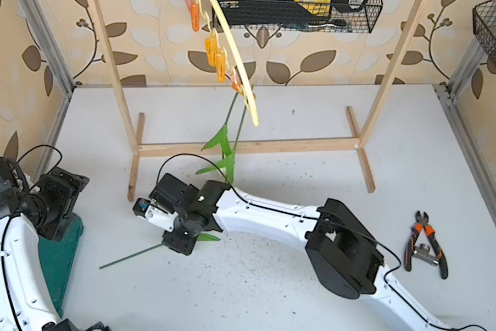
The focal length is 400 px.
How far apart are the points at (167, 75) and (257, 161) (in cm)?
40.5
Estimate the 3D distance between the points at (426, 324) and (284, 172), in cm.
47.6
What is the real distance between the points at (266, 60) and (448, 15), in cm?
49.8
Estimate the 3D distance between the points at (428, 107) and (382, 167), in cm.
28.4
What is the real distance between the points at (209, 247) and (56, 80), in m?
0.700
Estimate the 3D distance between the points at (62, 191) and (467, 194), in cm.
92.5
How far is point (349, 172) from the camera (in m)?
1.034
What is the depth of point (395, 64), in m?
0.838
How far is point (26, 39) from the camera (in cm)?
107.4
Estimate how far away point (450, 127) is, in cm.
113.5
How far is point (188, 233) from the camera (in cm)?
79.6
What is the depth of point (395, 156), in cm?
107.6
